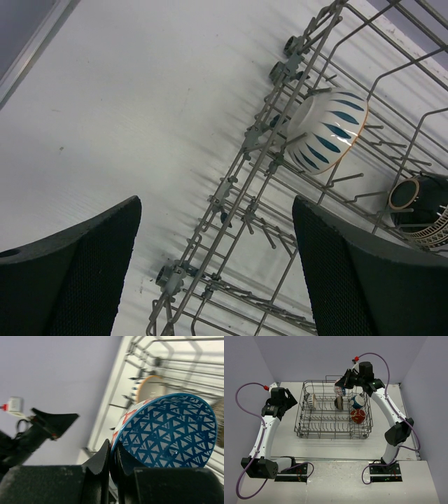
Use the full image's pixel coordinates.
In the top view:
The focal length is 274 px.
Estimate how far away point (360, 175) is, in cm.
40.8
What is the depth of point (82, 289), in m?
0.087
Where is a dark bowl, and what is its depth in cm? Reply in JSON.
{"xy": [420, 210], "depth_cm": 36.7}
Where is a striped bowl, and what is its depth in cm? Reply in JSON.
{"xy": [327, 131], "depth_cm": 28.9}
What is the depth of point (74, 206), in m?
0.349
